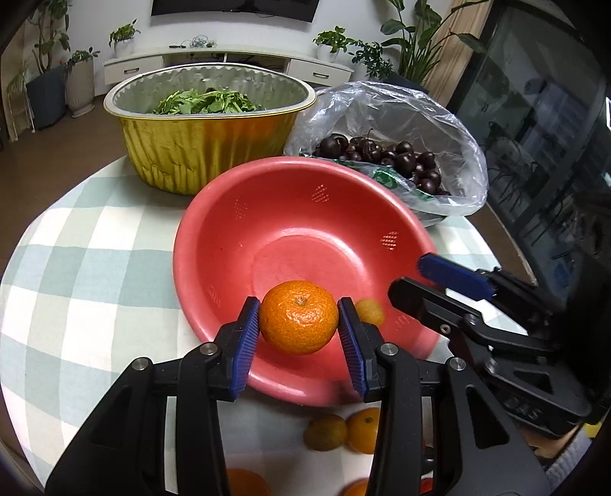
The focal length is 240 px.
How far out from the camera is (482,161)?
0.219m

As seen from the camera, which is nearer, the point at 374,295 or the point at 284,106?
the point at 374,295

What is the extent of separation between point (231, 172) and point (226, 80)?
244 millimetres

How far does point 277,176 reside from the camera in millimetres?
199

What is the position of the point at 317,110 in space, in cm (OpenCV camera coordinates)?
(2.0, -14.1, 22.0)

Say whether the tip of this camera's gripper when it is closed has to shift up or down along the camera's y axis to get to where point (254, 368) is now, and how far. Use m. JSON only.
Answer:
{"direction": "down", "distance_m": 0.023}

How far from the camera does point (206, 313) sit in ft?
0.359

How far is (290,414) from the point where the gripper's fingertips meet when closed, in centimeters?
8.2

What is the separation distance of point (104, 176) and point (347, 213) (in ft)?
0.977

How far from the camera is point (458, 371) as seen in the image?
0.191 ft

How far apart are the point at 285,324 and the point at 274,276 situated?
0.311ft

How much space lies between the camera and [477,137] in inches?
75.35

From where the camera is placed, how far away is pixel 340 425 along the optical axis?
0.115 meters

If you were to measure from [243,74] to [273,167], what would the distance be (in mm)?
232

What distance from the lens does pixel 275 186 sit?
0.665 feet

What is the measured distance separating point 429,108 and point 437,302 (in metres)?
0.265

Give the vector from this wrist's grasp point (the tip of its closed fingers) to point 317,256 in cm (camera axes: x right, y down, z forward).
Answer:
(1.8, -2.4, 8.8)

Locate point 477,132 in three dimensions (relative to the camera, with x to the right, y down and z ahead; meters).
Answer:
(2.066, -1.287, 1.889)

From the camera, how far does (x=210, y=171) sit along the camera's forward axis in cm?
19.8

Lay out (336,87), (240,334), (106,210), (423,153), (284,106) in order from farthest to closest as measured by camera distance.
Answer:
(423,153) > (284,106) > (336,87) > (106,210) > (240,334)

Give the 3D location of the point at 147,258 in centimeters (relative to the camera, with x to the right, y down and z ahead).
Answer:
(-13.0, 1.1, 17.3)

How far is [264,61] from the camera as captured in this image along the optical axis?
153.6 centimetres

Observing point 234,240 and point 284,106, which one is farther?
point 284,106

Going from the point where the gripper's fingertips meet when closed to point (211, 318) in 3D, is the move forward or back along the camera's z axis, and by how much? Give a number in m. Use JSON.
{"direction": "back", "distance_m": 0.021}

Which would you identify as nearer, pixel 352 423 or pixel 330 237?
pixel 352 423

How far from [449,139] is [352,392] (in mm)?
321

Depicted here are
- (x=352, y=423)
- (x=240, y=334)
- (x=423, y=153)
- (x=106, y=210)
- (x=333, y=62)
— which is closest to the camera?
(x=240, y=334)
